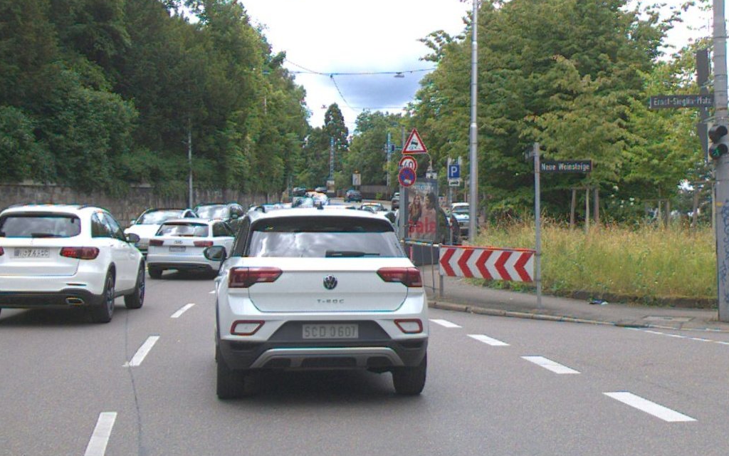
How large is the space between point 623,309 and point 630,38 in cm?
2168

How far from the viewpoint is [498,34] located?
38534mm

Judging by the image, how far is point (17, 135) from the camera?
41.4 metres

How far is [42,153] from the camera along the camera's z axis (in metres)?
43.9

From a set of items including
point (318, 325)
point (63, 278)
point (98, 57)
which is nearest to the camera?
point (318, 325)

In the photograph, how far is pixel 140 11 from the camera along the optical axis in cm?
5776

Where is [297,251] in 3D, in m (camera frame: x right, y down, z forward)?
(-0.53, 0.18, 9.31)

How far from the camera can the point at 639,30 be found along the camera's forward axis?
3871cm

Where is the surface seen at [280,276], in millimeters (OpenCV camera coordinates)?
(-632, 353, 8833)

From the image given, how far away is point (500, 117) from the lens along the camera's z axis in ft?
120

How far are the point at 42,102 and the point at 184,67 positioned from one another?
12.9 metres

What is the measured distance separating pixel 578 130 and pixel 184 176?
35.0m

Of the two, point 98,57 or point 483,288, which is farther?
point 98,57

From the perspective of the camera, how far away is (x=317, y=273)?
28.9 ft

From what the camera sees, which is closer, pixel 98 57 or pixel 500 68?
pixel 500 68

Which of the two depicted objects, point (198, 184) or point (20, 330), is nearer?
point (20, 330)

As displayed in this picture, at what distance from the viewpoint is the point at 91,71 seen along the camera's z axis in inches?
2074

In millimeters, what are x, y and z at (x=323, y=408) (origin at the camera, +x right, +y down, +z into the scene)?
(-322, 1367, 9232)

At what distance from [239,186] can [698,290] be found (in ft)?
187

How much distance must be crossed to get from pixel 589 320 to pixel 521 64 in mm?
21130

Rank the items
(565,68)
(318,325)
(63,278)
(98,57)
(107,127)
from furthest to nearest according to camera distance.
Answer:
1. (98,57)
2. (107,127)
3. (565,68)
4. (63,278)
5. (318,325)

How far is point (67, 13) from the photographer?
163ft

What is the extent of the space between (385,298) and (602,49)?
3172cm
